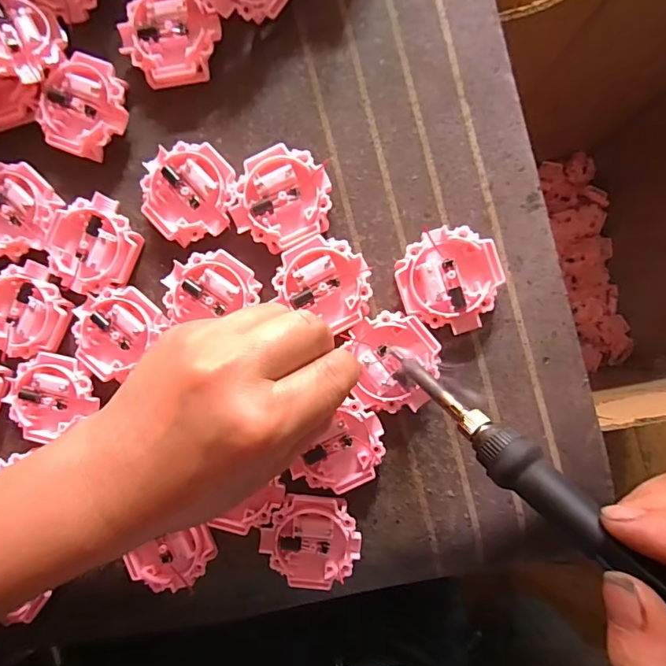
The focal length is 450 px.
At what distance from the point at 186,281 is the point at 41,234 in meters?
0.093

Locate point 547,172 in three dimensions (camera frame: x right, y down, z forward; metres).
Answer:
(0.381, -0.282, 0.878)

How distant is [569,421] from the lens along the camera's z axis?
0.822ft

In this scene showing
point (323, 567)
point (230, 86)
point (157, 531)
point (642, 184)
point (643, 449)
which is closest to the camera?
point (157, 531)

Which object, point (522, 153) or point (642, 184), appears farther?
point (642, 184)

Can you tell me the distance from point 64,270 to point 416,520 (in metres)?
0.248

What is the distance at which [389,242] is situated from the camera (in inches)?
10.33

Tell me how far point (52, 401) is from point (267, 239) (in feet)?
0.514

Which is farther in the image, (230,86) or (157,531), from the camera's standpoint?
(230,86)

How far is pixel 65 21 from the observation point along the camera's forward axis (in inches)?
10.68

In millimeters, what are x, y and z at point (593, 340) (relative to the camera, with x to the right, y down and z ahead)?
(464, 20, 848)

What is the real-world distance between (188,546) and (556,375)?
0.226m

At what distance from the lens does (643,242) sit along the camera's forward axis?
0.775m

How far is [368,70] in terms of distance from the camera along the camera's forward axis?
0.270m

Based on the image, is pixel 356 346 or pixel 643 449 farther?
pixel 643 449

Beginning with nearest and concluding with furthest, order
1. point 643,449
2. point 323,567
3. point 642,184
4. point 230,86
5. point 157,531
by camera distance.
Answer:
1. point 157,531
2. point 323,567
3. point 230,86
4. point 642,184
5. point 643,449

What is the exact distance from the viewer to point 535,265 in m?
0.257

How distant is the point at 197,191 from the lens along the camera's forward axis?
25.4 cm

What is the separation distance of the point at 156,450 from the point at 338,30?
24.8cm

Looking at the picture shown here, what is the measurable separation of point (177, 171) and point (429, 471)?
0.218 metres

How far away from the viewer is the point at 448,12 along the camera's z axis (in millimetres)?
271

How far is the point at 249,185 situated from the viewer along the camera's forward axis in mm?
253

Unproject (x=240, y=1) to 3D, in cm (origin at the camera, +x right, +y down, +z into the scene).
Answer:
(-5.1, -17.4, 25.7)
